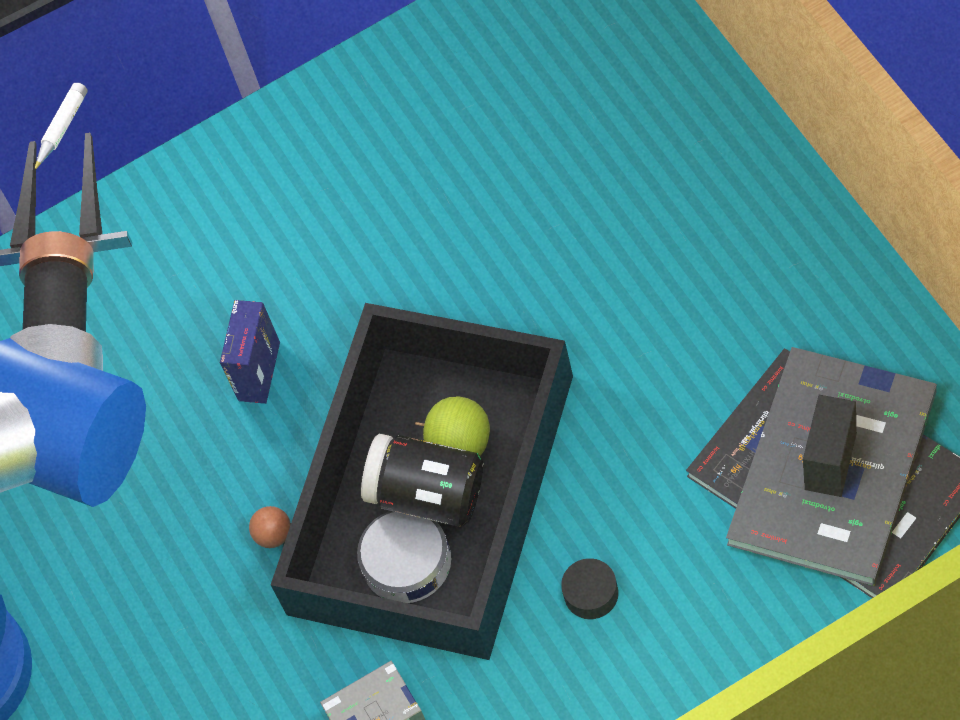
What is the distance between the camera and the cap @ (589, 588), in metres? Answer in a sentence.
The distance between the lens and the cap @ (589, 588) is 2.47 meters.

I'd like the distance from the camera to the spot at pixel (604, 325). In metres, please. Answer in a sentence.
From the lens, the spot at pixel (604, 325) is about 2.62 meters away.

The can @ (404, 557) is how far from the camera, in metres? Answer in a sentence.
From the lens, the can @ (404, 557) is about 2.50 meters away.

What distance is there between the jar @ (422, 479) and the cap @ (589, 588), in metres? Answer in a sentence.
The distance of the jar @ (422, 479) from the cap @ (589, 588) is about 0.18 meters.

distance from the book @ (871, 478) to the can @ (404, 557), in metres? Answer in a sentence.
A string stretched from the book @ (871, 478) to the can @ (404, 557) would measure 0.44 meters.

Next, the distance between the spot at pixel (744, 505) and the spot at pixel (742, 526). In metres, please. Answer in a sentence.
A string stretched from the spot at pixel (744, 505) to the spot at pixel (742, 526) would measure 0.02 meters.

